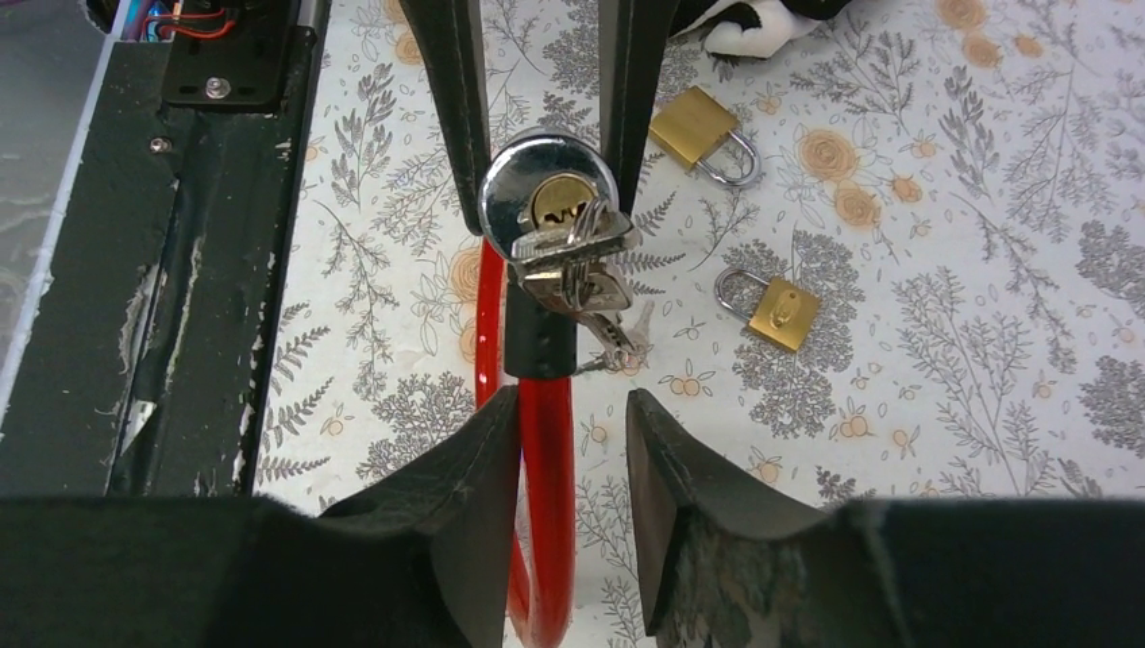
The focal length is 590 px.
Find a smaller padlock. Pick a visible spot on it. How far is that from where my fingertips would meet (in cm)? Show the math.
Where the fingertips would meet: pixel (574, 402), depth ≈ 14.9 cm
Smaller padlock: pixel (781, 320), depth ≈ 32.9 cm
Forward = object depth - fingertip depth = 32.9 - 14.9 = 18.0 cm
Right of the fingertips ≈ 11.5 cm
Down from the fingertips ≈ -2.4 cm
Distance = √(forward² + right² + down²) = √(18.0² + 11.5² + (-2.4)²) = 21.5 cm
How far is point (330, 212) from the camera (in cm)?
34.8
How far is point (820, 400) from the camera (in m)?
0.33
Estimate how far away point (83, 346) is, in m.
0.31
